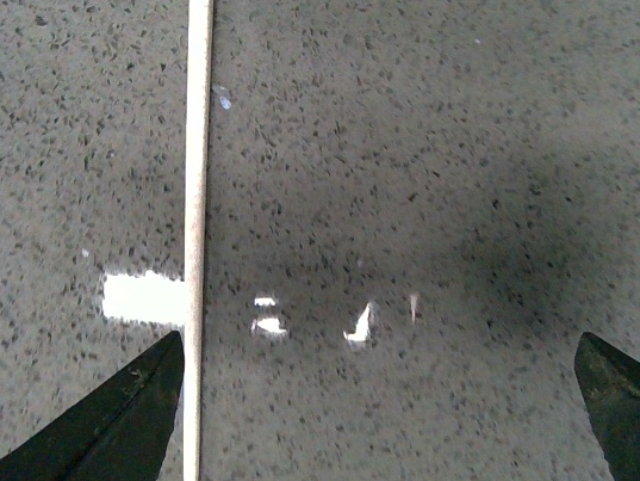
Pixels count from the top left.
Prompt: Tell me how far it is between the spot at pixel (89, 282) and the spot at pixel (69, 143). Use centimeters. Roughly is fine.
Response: 5cm

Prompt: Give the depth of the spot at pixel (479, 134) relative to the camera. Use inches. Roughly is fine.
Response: 6in

